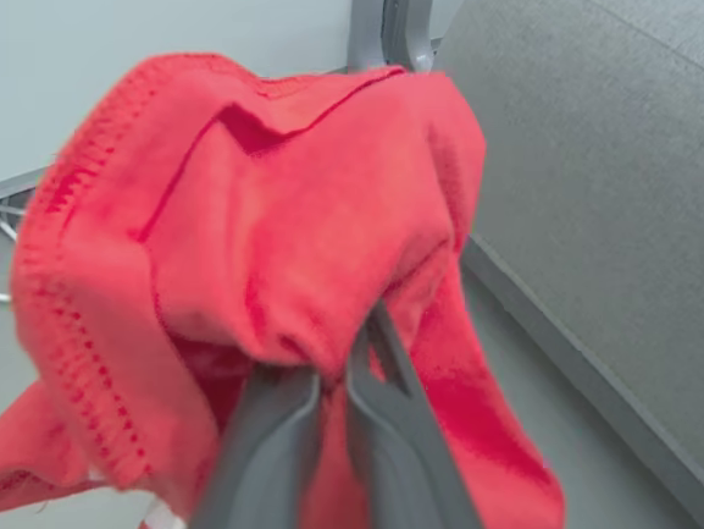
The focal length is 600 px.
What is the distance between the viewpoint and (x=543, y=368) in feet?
1.938

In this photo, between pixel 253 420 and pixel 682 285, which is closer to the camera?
pixel 253 420

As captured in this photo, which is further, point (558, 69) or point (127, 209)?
point (558, 69)

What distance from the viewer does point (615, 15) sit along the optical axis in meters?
0.381

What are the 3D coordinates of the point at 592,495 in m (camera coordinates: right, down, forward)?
(0.208, 0.200, 0.513)

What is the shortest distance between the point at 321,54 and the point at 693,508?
0.599 metres

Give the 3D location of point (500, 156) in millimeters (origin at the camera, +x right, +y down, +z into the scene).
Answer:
(117, -84, 469)

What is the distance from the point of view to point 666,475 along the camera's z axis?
0.451 meters

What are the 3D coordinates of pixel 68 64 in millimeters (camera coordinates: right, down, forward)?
(-265, -188, 553)

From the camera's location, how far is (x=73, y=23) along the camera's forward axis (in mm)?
530

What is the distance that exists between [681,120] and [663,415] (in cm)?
20.4

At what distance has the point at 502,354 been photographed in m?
0.594

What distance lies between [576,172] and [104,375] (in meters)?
0.386

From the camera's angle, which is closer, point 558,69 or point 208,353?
point 208,353

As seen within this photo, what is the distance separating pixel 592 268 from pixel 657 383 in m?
0.090

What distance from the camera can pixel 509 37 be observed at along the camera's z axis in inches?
17.20

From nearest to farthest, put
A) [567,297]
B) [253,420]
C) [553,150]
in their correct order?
[253,420] < [553,150] < [567,297]

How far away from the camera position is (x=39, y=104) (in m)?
0.562

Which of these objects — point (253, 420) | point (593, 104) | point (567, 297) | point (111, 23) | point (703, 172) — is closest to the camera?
point (253, 420)

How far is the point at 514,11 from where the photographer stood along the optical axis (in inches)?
17.10

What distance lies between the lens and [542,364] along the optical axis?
592 millimetres

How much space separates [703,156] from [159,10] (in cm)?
48.5
